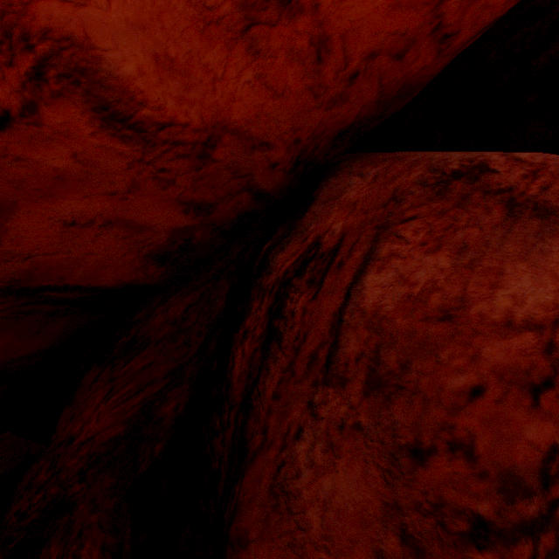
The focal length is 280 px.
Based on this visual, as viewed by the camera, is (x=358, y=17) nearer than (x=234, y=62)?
No

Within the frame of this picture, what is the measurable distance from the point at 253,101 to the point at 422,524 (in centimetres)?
271

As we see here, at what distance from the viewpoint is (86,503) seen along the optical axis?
93.5 inches

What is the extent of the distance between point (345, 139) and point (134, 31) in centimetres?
233

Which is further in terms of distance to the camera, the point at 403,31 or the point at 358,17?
the point at 403,31

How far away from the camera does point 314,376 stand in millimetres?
1713

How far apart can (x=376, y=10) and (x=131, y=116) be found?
6.38 feet

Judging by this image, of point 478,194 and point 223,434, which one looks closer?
point 223,434

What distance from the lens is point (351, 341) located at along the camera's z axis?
1698mm

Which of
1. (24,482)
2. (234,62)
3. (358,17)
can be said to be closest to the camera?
(234,62)

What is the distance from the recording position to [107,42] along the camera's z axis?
5.05 feet

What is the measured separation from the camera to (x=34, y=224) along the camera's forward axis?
227 cm

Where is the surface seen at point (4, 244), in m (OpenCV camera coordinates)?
(-2.26, -0.29, 2.30)

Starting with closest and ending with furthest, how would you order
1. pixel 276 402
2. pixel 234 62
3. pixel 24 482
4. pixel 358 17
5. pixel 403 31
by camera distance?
pixel 276 402, pixel 234 62, pixel 358 17, pixel 403 31, pixel 24 482

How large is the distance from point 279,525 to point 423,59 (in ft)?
12.5

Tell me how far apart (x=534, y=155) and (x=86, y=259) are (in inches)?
167

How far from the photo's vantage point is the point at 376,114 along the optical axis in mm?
3205

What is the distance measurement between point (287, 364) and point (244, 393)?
0.43m

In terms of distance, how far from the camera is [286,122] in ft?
8.15

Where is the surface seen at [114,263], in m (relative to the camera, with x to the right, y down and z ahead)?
(-1.65, -0.16, 2.79)

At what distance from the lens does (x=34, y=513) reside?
2574 millimetres

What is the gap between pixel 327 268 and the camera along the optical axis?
2.14 metres

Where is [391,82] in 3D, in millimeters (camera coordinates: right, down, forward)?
(1118, -1963, 2785)
